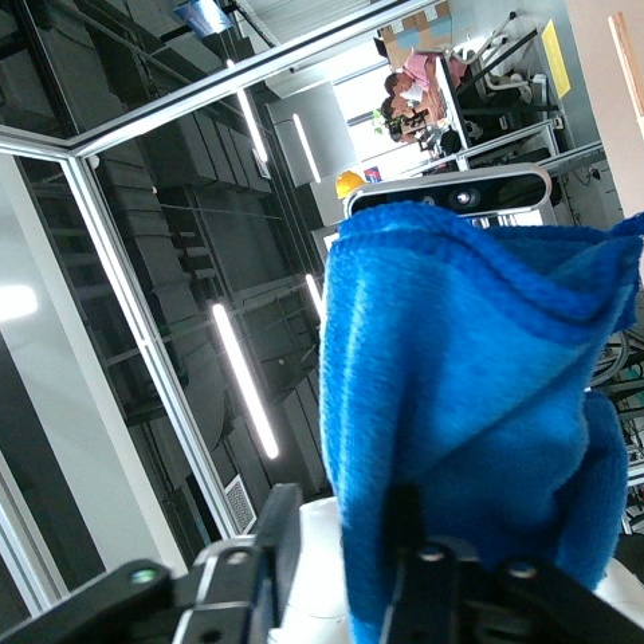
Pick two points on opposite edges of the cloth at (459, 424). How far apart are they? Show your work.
Actual size ≈ 8.4 cm
Endpoints: (320, 420), (618, 429)
Apparent size = √((618 - 320)² + (429 - 420)²) = 298 px
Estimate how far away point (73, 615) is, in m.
0.097
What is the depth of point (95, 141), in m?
1.072
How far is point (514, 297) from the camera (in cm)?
11.5
